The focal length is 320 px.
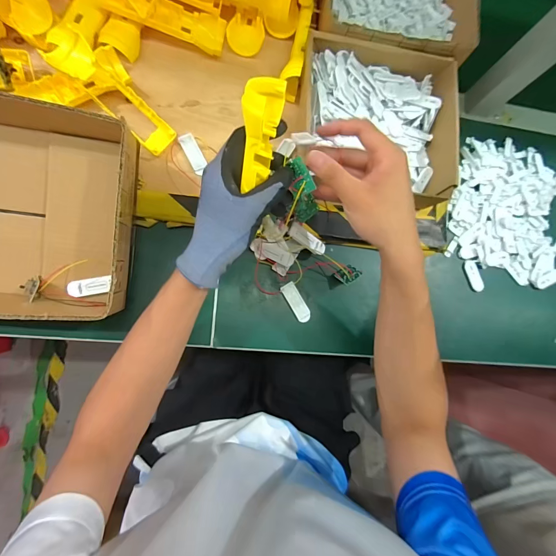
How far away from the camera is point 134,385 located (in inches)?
12.52

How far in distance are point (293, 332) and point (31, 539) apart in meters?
0.320

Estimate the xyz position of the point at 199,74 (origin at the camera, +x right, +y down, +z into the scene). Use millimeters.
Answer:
(-114, -292, 461)

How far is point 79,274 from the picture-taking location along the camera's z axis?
0.393 meters

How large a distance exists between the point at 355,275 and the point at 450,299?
0.569 feet

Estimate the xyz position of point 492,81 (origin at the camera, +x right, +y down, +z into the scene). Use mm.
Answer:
(316, -289, 486)

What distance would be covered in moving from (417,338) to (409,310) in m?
0.034

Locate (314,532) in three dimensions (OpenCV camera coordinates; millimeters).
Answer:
(32, 230, 279)

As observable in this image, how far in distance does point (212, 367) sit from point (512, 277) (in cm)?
50.6

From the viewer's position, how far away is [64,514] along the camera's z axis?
24.7 cm

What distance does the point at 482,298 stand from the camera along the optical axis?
0.501 m

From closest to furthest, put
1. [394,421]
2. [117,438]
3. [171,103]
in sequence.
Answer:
[117,438], [394,421], [171,103]

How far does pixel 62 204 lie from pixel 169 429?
0.356 m

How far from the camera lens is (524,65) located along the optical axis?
449 millimetres

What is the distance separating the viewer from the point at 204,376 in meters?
0.522

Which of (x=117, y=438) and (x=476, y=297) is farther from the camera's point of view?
(x=476, y=297)

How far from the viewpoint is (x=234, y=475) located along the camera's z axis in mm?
351

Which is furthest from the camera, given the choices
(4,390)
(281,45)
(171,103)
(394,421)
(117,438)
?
(4,390)

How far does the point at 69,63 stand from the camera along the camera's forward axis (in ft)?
1.248

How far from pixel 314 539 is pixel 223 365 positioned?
29.1 centimetres

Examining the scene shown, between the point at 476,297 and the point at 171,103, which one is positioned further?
the point at 476,297

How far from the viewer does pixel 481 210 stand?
50.9 cm

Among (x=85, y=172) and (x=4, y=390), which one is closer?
(x=85, y=172)
